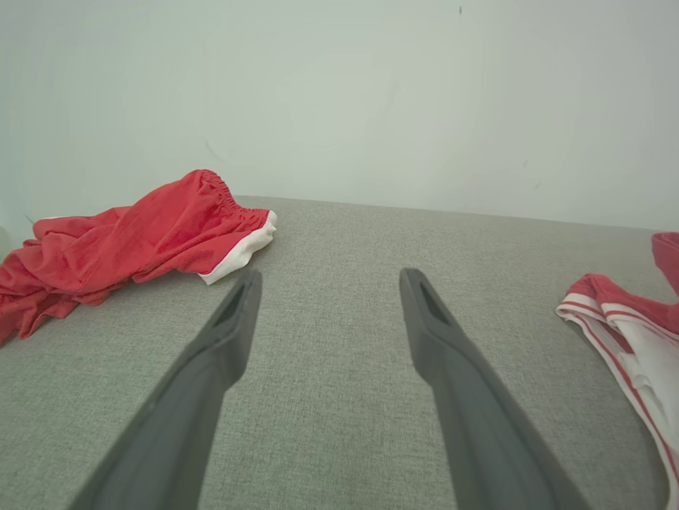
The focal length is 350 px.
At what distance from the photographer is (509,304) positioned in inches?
11.01

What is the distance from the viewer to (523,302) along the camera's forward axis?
0.282 m

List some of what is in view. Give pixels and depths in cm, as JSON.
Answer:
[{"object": "garment", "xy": [199, 227], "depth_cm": 30.0}]

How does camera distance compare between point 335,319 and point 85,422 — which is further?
point 335,319

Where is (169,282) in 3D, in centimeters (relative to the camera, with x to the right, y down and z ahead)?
(-15.1, 2.4, 29.5)

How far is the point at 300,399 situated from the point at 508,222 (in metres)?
0.348

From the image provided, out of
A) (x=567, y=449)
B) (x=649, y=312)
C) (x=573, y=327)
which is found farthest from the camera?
(x=573, y=327)

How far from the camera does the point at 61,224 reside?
0.285 meters

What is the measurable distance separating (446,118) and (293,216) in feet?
1.057

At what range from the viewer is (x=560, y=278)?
0.315 metres

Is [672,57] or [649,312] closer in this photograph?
[649,312]

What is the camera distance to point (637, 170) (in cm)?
56.9

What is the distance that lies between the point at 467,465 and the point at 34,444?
0.785 ft

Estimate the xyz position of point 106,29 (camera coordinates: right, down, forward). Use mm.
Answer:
(-386, -375, 547)

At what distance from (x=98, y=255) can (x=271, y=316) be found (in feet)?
0.478

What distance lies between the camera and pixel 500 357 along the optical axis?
23.4 cm

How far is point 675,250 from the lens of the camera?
8.18 inches

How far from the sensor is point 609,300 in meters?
0.246
